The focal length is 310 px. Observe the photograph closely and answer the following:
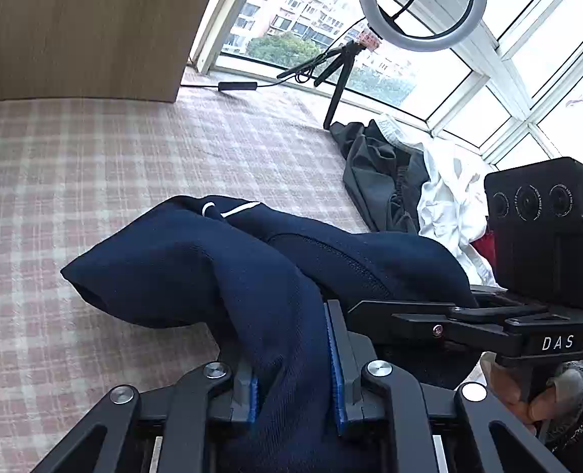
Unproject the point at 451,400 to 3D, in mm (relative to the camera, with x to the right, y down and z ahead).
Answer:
(42, 44, 66)

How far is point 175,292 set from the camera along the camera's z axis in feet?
0.44

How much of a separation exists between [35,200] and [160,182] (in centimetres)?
14.1

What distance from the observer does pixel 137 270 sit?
0.14m

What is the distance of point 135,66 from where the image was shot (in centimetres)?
35.6

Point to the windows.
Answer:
(556, 37)

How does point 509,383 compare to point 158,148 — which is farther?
point 158,148

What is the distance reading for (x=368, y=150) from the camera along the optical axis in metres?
0.49

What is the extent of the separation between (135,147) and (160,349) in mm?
228

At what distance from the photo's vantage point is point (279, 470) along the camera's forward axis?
70mm

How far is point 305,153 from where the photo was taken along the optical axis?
1.585ft

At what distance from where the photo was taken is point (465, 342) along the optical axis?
11.6cm

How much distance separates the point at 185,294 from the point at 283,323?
2.27 inches

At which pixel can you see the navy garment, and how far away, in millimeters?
(252, 269), 113 millimeters

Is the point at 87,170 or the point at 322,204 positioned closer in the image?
the point at 87,170

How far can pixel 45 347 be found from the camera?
0.17 meters

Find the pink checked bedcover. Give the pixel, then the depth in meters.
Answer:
(126,148), 0.309 meters

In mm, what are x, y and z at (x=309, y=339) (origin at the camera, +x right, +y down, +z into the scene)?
(6, 33, 94)

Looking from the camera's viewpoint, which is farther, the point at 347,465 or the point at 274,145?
the point at 274,145

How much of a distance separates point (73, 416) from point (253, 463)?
0.18 metres
